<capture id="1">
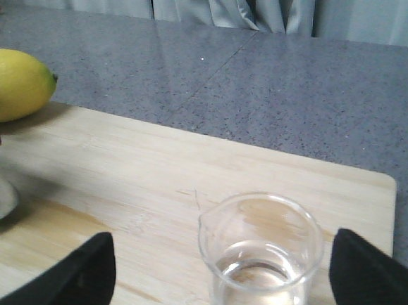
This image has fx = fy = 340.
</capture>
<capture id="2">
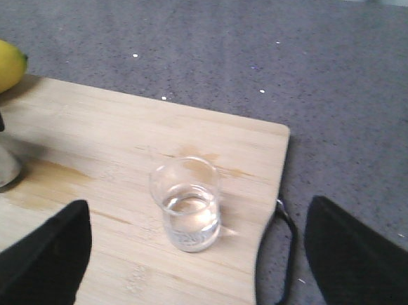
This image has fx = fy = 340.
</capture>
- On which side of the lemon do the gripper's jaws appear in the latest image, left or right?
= right
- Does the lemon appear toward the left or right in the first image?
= left
